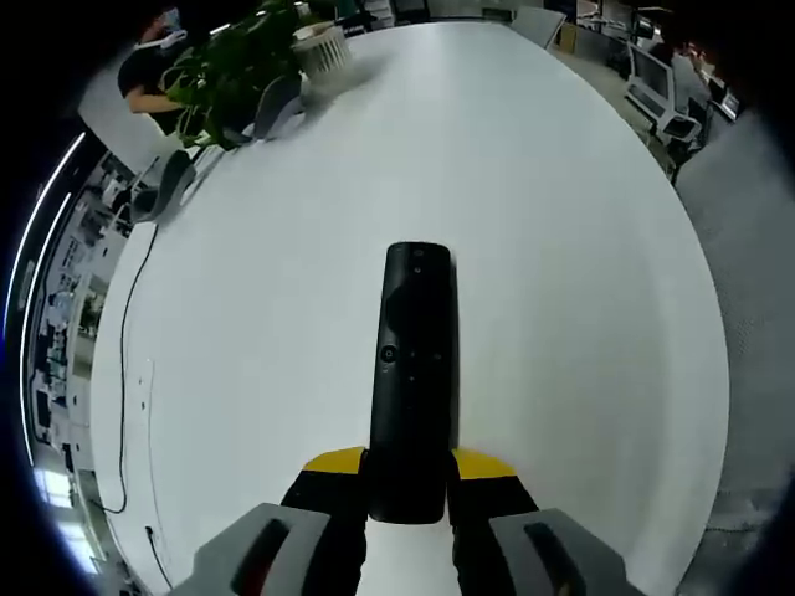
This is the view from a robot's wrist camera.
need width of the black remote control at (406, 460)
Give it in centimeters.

3.6 cm wide.

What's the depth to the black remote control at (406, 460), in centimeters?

10.1 cm from the camera.

